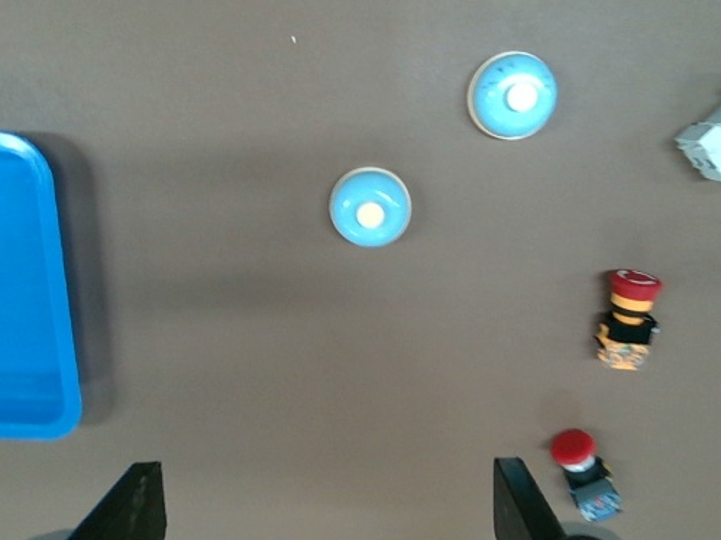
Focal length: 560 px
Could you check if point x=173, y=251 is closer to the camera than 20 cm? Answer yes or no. no
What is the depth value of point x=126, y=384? 50.9 cm.
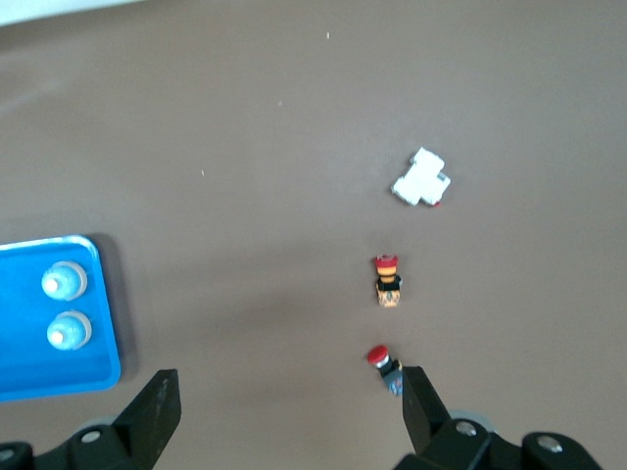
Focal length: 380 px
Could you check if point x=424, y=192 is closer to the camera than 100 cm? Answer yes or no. yes
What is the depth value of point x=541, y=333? 62.1 cm.
